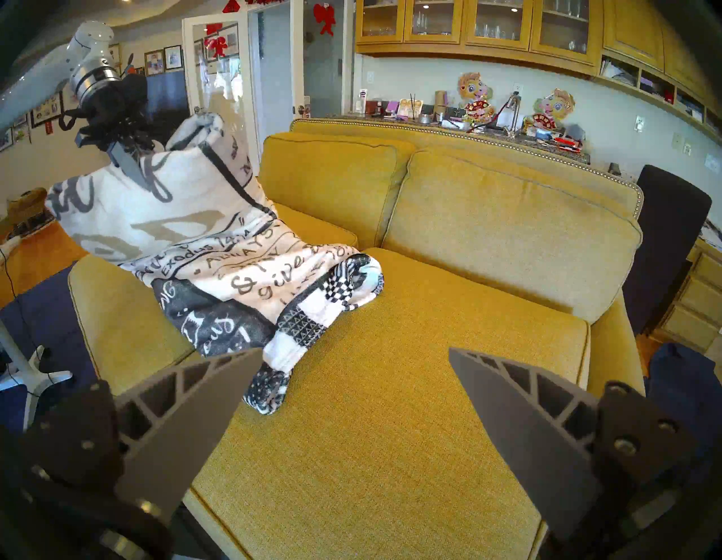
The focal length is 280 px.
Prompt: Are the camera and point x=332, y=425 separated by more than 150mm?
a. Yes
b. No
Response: a

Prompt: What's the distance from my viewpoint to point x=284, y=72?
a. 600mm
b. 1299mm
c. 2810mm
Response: c

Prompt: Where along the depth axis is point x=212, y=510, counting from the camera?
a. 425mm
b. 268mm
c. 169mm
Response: b

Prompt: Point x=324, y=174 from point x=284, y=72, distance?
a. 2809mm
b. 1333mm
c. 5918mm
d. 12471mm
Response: a

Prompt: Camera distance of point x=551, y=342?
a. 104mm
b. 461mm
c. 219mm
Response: b

